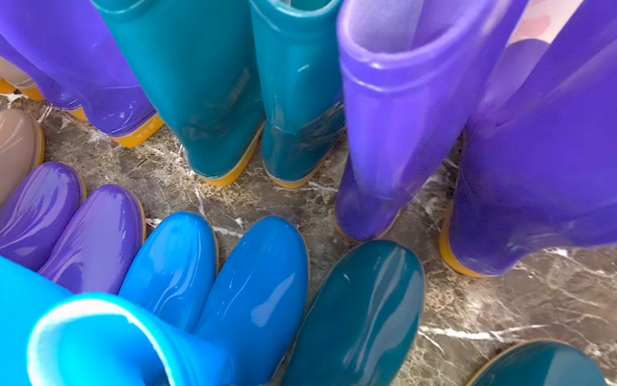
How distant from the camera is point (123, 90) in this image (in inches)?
14.05

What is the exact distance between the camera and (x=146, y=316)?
91mm

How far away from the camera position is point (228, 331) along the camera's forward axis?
0.295m

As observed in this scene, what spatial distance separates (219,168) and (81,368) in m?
0.273

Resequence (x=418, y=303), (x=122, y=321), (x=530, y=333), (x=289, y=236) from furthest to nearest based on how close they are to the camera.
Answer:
(x=530, y=333) → (x=289, y=236) → (x=418, y=303) → (x=122, y=321)

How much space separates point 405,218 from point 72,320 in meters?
0.344

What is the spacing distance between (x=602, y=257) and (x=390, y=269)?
21.2 centimetres

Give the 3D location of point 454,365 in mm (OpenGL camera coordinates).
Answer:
(126, -144, -347)

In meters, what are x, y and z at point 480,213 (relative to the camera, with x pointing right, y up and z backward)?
(0.125, -0.015, -0.300)

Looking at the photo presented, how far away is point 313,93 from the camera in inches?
7.80

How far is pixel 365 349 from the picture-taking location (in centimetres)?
29.1

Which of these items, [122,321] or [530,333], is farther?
[530,333]

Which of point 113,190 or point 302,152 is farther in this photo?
point 113,190

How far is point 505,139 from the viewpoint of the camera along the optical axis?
0.841ft

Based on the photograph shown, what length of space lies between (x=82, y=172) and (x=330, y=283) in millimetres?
328

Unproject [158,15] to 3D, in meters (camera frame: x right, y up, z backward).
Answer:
(-0.076, 0.083, -0.170)

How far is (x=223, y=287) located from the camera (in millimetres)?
318

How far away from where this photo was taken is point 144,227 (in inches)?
14.41

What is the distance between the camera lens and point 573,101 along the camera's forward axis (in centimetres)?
19.8

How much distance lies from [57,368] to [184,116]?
195 millimetres

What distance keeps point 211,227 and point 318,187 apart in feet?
0.413

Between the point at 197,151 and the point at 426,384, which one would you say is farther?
the point at 426,384

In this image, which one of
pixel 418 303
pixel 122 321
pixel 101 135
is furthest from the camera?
pixel 101 135
